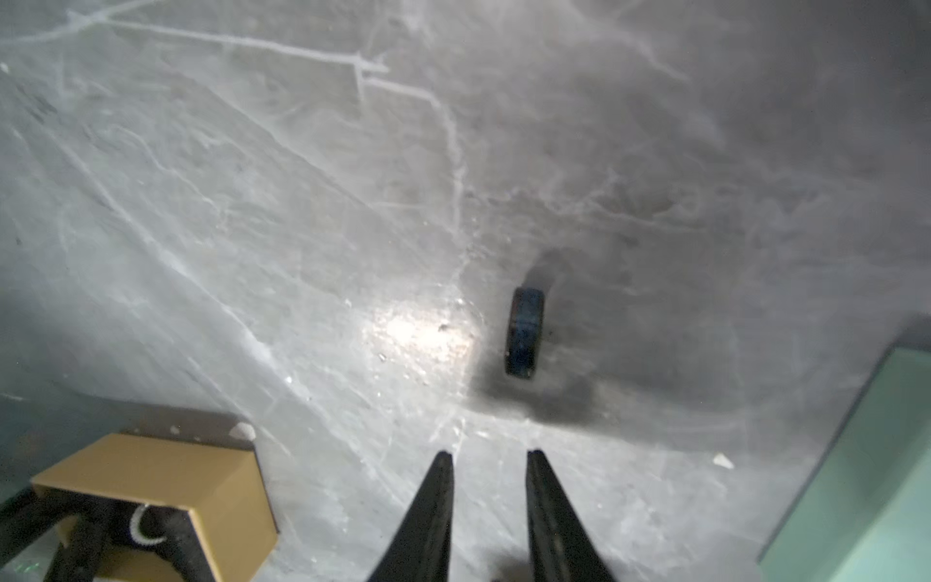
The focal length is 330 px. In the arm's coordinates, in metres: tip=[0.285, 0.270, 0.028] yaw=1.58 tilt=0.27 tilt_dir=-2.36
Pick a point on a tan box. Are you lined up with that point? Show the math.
Tan box: pixel (201, 479)
Going straight down, the gripper lands at: (491, 428)
Error right in the image ≈ -0.108 m
Error up in the image ≈ -0.025 m
Image right, in the arm's axes = (cos(yaw), sin(yaw)) = (cos(1.58), sin(1.58)) = (-0.009, 1.000)
Image up, in the arm's axes = (-sin(yaw), cos(yaw)) = (-1.000, -0.009)
Move = error right * image right + error up * image up = -0.108 * (-0.009, 1.000) + (-0.025) * (-1.000, -0.009) = (0.026, -0.108) m
Target = tip + move = (0.285, 0.270) + (0.026, -0.108) = (0.311, 0.162) m
Distance to move = sqrt(0.026^2 + (-0.108)^2) = 0.111 m
Lined up (within 0.02 m)? 0.111 >= 0.02, so no
